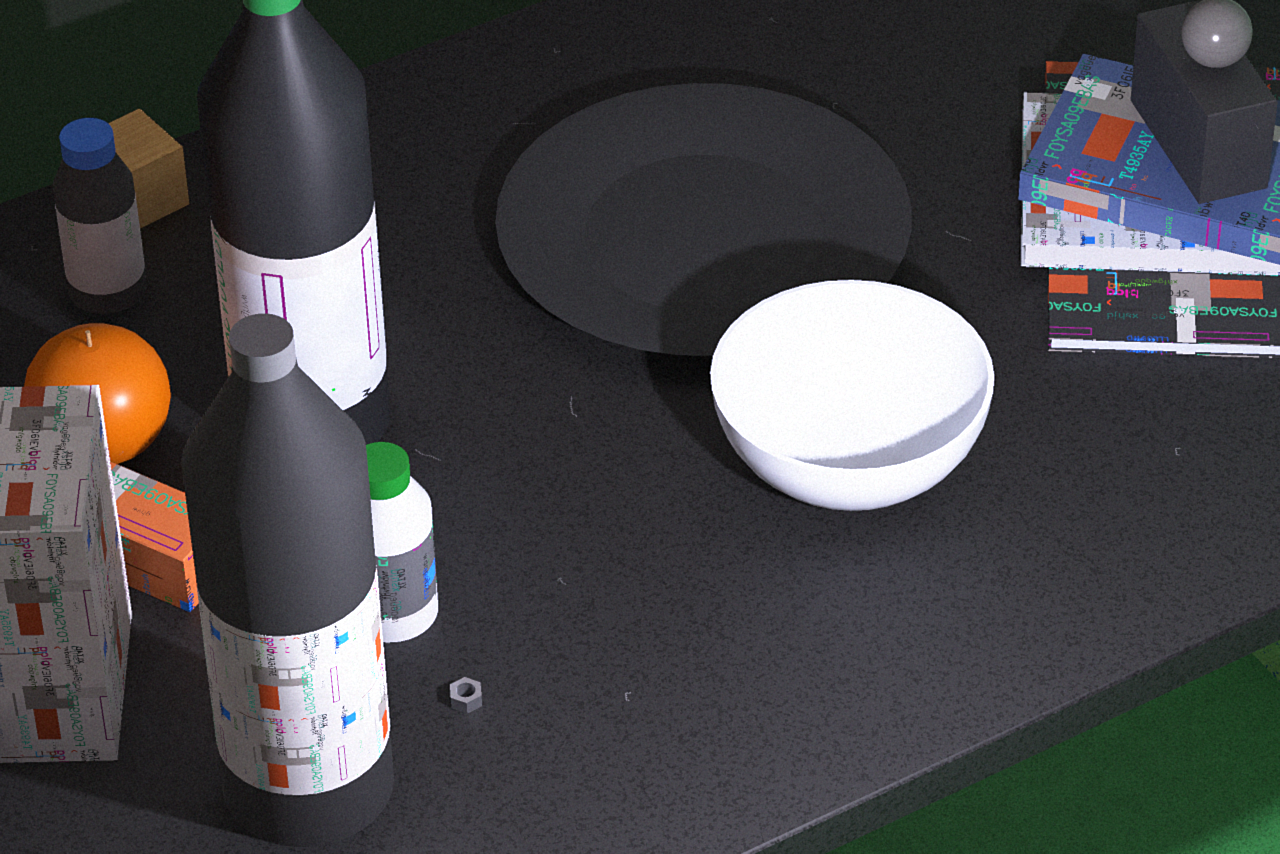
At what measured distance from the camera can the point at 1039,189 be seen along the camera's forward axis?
7.902ft

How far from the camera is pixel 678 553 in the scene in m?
2.254

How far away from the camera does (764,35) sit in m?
2.578

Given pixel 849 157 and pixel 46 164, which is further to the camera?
pixel 46 164

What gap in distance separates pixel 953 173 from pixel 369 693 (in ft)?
1.965

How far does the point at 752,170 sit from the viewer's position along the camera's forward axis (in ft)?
8.131

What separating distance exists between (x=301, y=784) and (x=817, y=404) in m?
0.415

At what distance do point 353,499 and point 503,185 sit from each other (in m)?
0.518

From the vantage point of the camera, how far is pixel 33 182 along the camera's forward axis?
2.850 meters

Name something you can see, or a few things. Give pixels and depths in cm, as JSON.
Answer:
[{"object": "plate", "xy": [696, 211], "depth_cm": 245.2}, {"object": "bottle", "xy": [288, 597], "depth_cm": 198.2}]

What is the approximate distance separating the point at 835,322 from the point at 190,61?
2.306 feet

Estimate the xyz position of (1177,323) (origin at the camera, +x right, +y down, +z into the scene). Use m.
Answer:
(0.305, -0.059, 2.367)

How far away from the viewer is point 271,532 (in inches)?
76.83

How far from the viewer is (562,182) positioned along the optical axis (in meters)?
2.462

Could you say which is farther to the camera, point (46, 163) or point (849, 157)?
point (46, 163)

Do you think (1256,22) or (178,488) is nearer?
(178,488)

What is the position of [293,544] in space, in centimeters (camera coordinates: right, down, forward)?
(-16.3, 5.5, 195.9)

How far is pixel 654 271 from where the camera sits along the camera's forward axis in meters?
2.414
